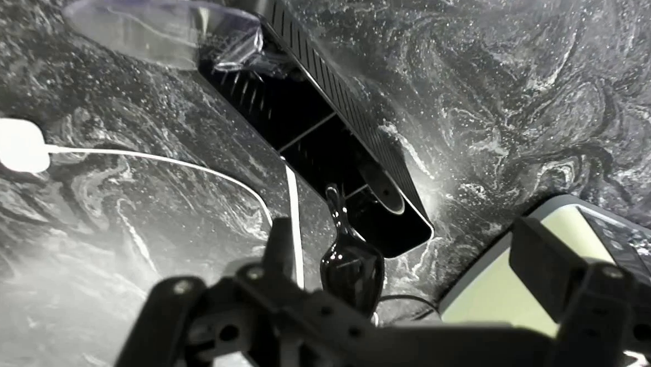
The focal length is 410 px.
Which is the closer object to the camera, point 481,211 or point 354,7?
point 354,7

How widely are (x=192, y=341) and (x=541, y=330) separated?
1.534 feet

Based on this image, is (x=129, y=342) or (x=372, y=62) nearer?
(x=129, y=342)

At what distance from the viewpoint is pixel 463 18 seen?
1.224 ft

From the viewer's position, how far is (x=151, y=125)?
0.435 m

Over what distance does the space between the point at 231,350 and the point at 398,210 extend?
0.227 m

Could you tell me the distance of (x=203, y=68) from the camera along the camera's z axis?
0.287 meters

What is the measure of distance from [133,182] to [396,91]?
1.051ft

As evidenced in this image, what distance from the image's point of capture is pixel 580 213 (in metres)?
0.472

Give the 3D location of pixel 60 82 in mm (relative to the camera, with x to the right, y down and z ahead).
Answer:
(-264, -101, 405)

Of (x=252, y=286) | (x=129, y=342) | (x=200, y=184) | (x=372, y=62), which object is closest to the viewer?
(x=129, y=342)

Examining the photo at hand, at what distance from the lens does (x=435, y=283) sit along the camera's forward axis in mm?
606

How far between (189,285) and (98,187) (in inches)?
17.56

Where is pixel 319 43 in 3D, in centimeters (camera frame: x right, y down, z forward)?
(-0.5, -13.1, 38.3)

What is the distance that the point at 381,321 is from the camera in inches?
26.05

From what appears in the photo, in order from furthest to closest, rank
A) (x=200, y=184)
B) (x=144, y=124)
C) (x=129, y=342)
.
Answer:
1. (x=200, y=184)
2. (x=144, y=124)
3. (x=129, y=342)

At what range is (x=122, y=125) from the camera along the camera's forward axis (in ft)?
1.425

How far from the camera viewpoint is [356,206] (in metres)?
0.415

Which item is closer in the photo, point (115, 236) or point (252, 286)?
point (252, 286)

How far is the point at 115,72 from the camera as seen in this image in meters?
0.399

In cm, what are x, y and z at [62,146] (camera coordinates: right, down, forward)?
(-29.1, -4.1, 45.0)

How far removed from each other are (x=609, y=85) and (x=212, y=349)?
466 millimetres

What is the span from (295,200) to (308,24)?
0.688 ft
